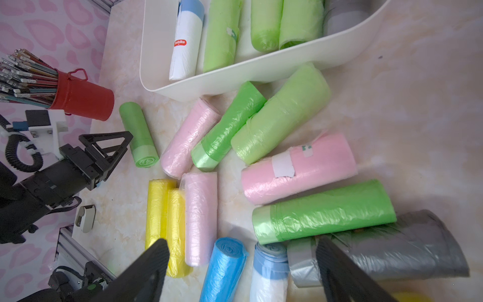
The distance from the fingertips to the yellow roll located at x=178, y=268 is 23.8 cm.
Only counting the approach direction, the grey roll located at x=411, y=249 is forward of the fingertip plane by 3.7 cm.
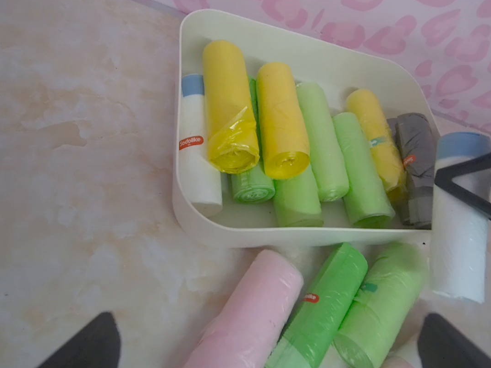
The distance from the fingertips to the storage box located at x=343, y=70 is 42.3 cm.
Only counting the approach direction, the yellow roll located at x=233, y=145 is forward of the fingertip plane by 19.1 cm.
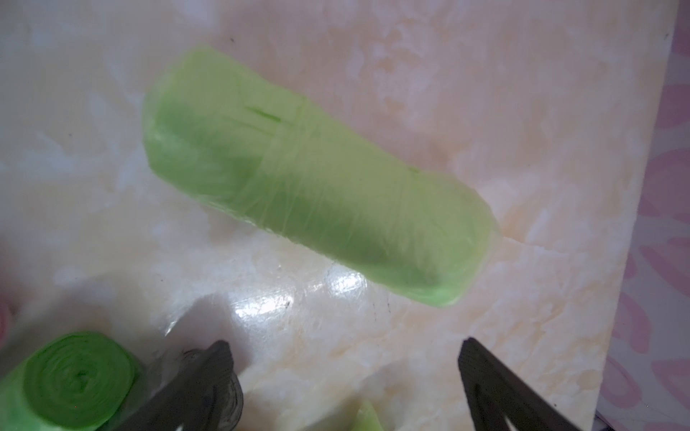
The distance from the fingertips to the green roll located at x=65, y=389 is 11.7 cm.
